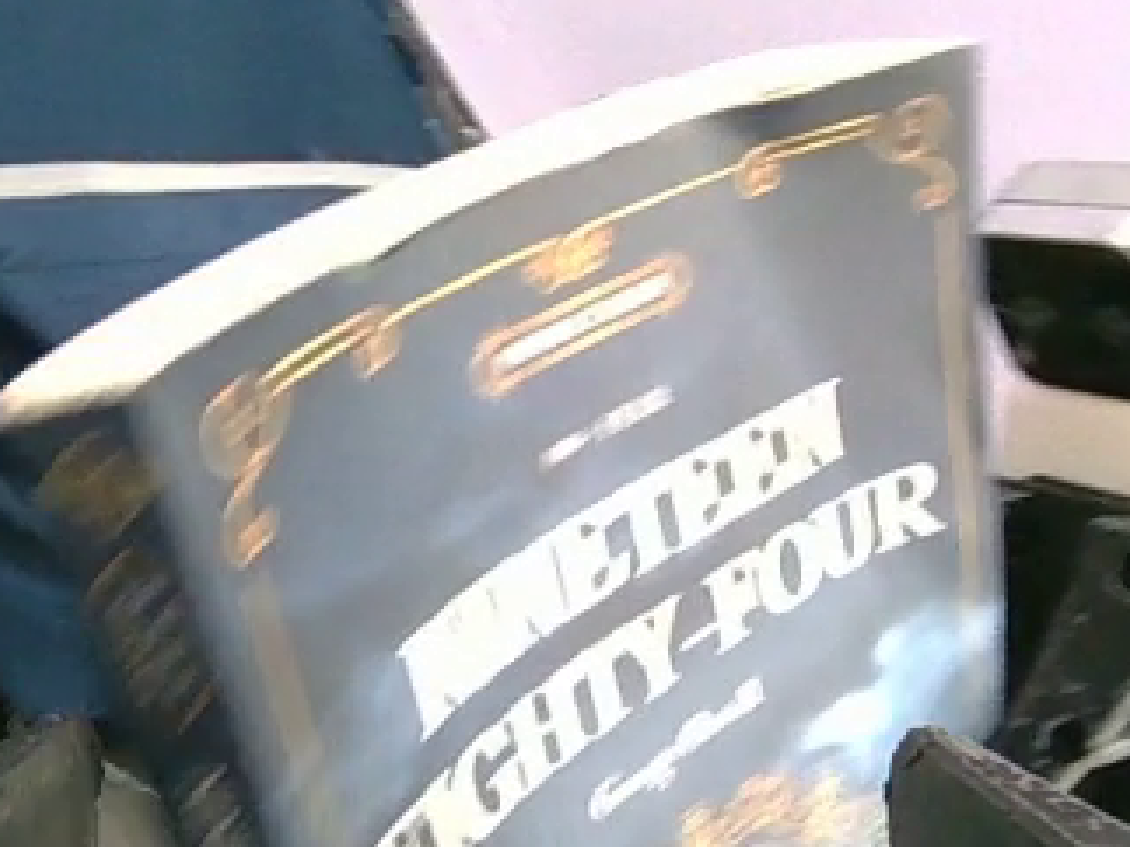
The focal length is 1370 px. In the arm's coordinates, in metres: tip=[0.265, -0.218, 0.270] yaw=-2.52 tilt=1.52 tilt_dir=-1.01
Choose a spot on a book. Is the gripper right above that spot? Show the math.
Book: at (526, 516)
Going straight down, the gripper lands at: (408, 790)
Error right in the image ~ -0.001 m
Error up in the image ~ 0.029 m
Image right, in the arm's axes = (cos(yaw), sin(yaw)) = (cos(-2.52), sin(-2.52)) = (-0.813, -0.582)
Image up, in the arm's axes = (-sin(yaw), cos(yaw)) = (0.582, -0.813)
Move = error right * image right + error up * image up = -0.001 * (-0.813, -0.582) + 0.029 * (0.582, -0.813) = (0.018, -0.023) m
Target = tip + move = (0.265, -0.218) + (0.018, -0.023) = (0.283, -0.241) m
Length of the move = sqrt(0.018**2 + (-0.023)**2) = 0.029 m
Lined up (within 0.02 m)? 0.029 >= 0.02, so no
